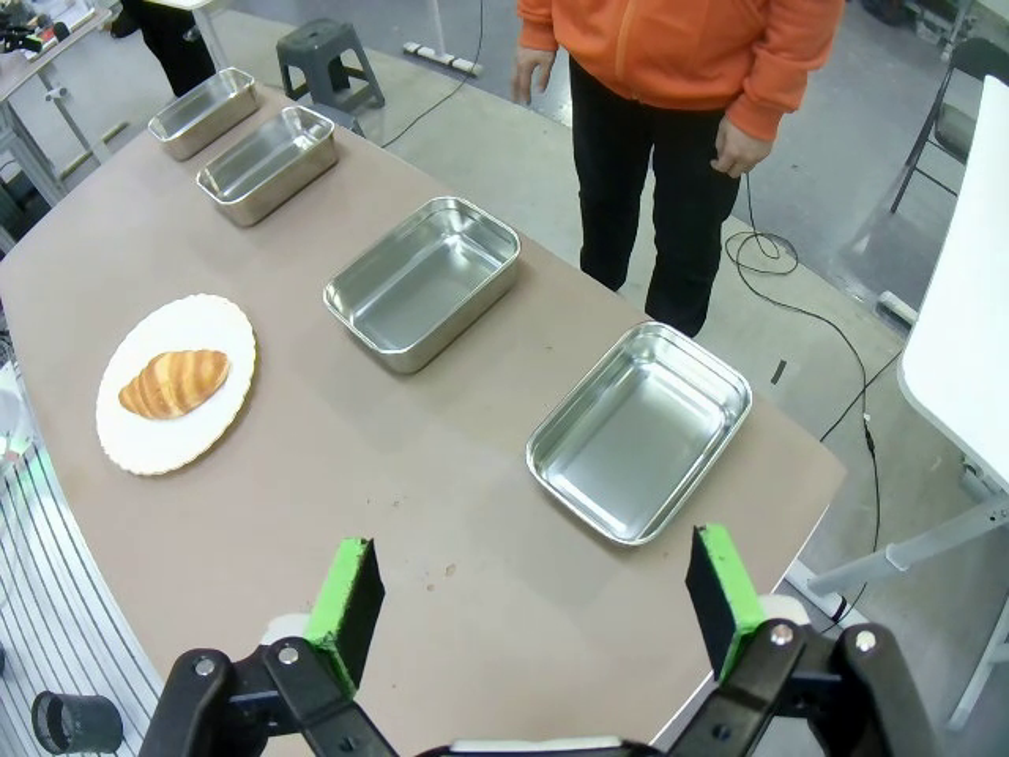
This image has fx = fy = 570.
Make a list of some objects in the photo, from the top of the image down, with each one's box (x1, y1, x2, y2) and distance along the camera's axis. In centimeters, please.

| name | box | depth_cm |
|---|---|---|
| gray plastic stool | [276, 19, 385, 112] | 182.1 |
| rectangular metal tray | [148, 68, 259, 161] | 73.6 |
| white table | [788, 77, 1009, 729] | 51.5 |
| rectangular metal tray | [197, 106, 337, 227] | 72.1 |
| rectangular metal tray | [323, 197, 520, 374] | 60.5 |
| white plate | [96, 295, 255, 475] | 52.5 |
| rectangular metal tray | [527, 322, 752, 546] | 50.6 |
| croissant | [118, 350, 229, 420] | 52.0 |

